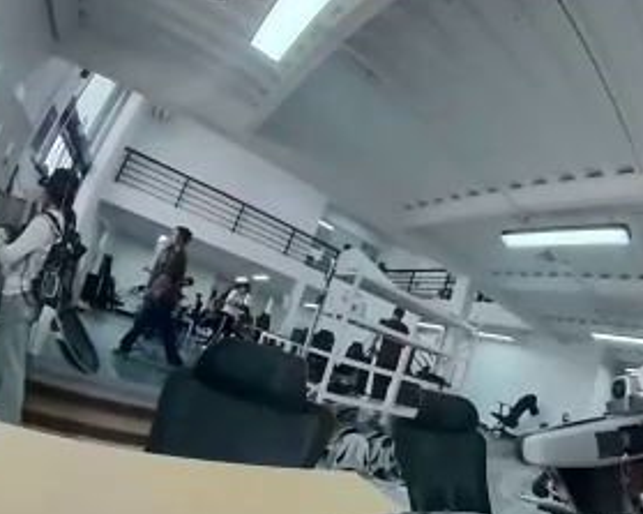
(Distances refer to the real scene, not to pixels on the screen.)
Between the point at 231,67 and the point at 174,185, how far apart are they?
3486 mm

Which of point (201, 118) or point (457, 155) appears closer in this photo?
point (457, 155)

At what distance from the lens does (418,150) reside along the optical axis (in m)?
2.908

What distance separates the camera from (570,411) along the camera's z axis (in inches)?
134.32

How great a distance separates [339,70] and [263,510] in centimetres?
257.9

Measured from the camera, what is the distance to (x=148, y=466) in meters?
0.579

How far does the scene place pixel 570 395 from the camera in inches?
137.24

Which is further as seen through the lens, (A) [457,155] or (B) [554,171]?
(A) [457,155]

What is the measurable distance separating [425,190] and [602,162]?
1700 mm

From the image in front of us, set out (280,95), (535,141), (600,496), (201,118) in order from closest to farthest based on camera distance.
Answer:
(600,496) < (535,141) < (280,95) < (201,118)

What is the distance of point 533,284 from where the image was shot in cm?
379.3

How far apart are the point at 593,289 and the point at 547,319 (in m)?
0.763

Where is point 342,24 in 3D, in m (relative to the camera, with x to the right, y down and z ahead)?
(0.054, -1.253, 1.816)

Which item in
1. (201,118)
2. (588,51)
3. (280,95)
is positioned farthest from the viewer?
(201,118)

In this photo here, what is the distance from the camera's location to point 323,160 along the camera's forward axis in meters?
3.643

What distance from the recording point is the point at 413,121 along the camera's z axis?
260.2cm

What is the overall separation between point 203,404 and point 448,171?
2.755 m

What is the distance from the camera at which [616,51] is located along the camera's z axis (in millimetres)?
1305

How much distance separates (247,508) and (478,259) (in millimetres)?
4247

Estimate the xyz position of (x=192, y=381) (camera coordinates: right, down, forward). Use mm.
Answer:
(-393, 348, 1000)

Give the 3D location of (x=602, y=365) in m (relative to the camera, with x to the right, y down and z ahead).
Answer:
(3.544, 1.250, 3.350)

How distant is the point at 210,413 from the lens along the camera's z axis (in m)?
0.946

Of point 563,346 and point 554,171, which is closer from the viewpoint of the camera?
point 554,171
